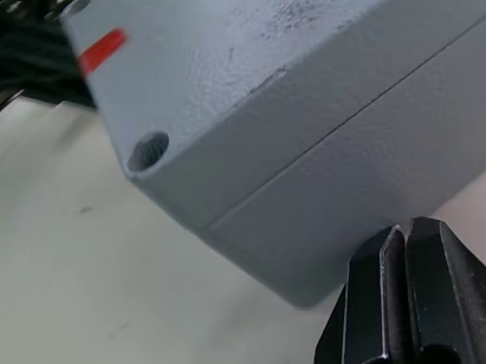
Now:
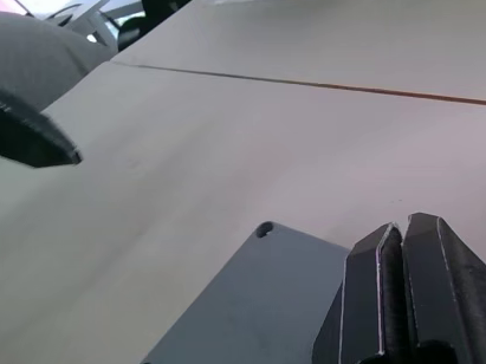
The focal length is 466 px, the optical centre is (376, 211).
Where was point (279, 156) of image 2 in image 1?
out of view
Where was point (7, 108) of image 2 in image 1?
out of view
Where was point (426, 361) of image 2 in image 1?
on the gripper
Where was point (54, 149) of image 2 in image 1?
out of view
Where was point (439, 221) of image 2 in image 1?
on the gripper
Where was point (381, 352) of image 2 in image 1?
on the gripper
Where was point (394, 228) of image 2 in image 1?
on the gripper
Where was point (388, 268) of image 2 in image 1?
on the gripper
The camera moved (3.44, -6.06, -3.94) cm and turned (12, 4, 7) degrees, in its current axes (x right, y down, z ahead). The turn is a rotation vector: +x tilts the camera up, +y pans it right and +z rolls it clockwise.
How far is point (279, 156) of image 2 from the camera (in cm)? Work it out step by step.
Match in image 1: out of view, so can't triangulate
Estimated depth ~ 29.1 cm
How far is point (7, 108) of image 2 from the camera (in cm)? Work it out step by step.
Match in image 1: out of view, so can't triangulate
Estimated depth ~ 17.3 cm
